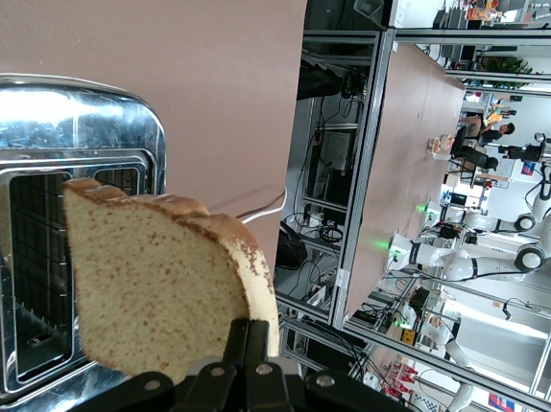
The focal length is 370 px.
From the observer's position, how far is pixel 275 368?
0.118 m

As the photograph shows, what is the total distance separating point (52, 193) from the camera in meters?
0.244

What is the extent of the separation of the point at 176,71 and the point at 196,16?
3.37 inches

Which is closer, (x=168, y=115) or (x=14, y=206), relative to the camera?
(x=14, y=206)

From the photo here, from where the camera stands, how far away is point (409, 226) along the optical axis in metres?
2.362

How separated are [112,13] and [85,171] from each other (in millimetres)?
273

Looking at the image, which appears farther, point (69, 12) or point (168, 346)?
point (69, 12)

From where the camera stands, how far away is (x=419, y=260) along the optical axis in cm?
198.1

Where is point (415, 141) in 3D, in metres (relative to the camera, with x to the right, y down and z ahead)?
(0.724, -0.335, 1.921)

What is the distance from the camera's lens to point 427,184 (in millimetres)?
2574

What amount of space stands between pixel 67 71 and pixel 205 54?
219 millimetres

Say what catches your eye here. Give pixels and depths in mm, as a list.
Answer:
- bread (160, 288): 178 mm

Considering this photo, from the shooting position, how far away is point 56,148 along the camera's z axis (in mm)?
222

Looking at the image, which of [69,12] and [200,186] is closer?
[69,12]

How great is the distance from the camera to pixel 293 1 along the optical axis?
0.716 m

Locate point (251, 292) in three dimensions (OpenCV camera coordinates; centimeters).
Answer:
(-1.0, 3.6, 15.3)

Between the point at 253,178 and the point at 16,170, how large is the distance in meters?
0.546

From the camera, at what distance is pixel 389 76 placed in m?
1.309
